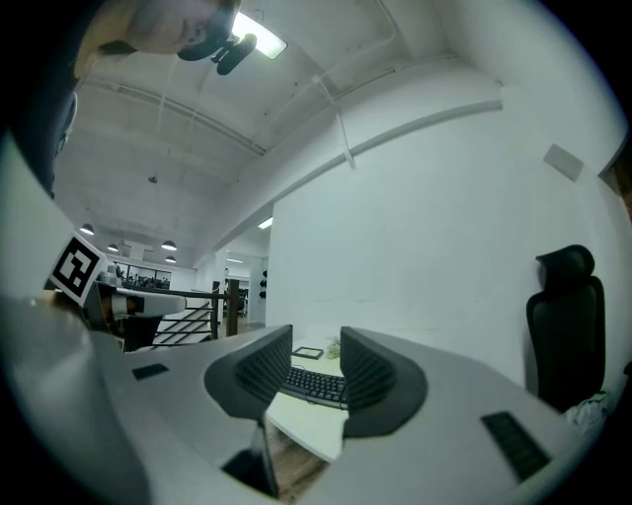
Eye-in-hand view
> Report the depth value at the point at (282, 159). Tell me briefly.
Estimated at 175 centimeters.
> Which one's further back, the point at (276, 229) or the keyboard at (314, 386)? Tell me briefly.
Farther: the point at (276, 229)
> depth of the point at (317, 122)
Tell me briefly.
Roughly 145 centimeters.
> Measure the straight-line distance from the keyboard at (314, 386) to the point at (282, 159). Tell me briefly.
approx 220 centimeters
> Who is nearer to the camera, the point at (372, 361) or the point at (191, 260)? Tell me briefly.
the point at (372, 361)
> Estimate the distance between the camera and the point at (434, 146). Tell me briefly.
Around 66 centimeters.
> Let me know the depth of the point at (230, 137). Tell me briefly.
Its depth is about 188 centimeters.
